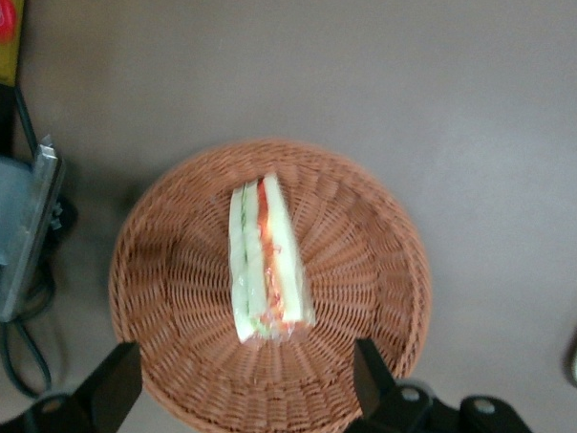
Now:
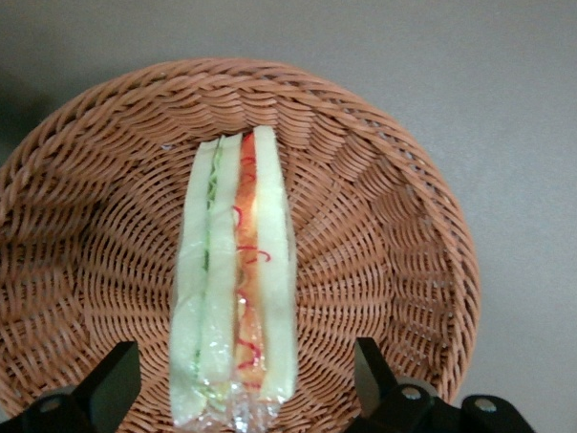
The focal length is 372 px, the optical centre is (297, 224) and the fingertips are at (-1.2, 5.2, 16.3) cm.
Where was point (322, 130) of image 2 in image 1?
[304, 174]
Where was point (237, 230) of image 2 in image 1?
[260, 239]
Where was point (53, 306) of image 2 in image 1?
[156, 312]
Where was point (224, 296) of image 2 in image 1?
[257, 273]
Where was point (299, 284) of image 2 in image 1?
[310, 272]
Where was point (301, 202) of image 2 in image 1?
[301, 219]
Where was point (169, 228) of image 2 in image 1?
[220, 250]
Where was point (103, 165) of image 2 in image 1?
[177, 218]
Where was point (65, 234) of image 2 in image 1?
[158, 264]
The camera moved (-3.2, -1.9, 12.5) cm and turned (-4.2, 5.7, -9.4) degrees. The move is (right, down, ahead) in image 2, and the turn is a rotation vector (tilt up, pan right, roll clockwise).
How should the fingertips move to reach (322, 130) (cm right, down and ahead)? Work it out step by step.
Match in image 1: (304, 174)
Lens distortion: small
Corrected for the turn = (304, 174) rotated by (4.2, -5.7, 9.4) degrees = (277, 145)
Shift in x = 277 − 322 = -45 px
Pixels from centre = 277 − 297 = -20 px
Depth = (focal length × move right − pixels from centre × move ahead) / shift = (372 × (-3.2) − (-20) × 12.5) / (-45) = (-1190.4 − (-250)) / (-45) = -940.4 / (-45) = 20.9 cm
Right of the camera = (x − centre x) × depth / focal length = (322 − 297) × 20.9 / 372 = 1.4 cm
Down from the camera = (y − centre y) × depth / focal length = (130 − 224) × 20.9 / 372 = -5.3 cm
Offset = (right, down, depth) − fingertips = (1.4, -5.3, 20.9) − (-1.2, 5.2, 16.3) = (2.6, -10.5, 4.6) cm
Is that point where the fingertips would close? no
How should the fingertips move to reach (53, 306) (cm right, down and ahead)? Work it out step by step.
Match in image 1: (156, 312)
Lens distortion: small
Corrected for the turn = (156, 312) rotated by (4.2, -5.7, 9.4) degrees = (103, 259)
Shift in x = 103 − 53 = 50 px
Pixels from centre = 103 − 297 = -194 px
Depth = (focal length × move right − pixels from centre × move ahead) / shift = (372 × (-3.2) − (-194) × 12.5) / 50 = (-1190.4 − (-2425)) / 50 = 1234.6 / 50 = 24.7 cm
Right of the camera ≈ -16.4 cm
Down from the camera ≈ 5.5 cm
Offset = (right, down, depth) − fingertips = (-16.4, 5.5, 24.7) − (-1.2, 5.2, 16.3) = (-15.2, 0.3, 8.4) cm
Is that point where the fingertips would close? no
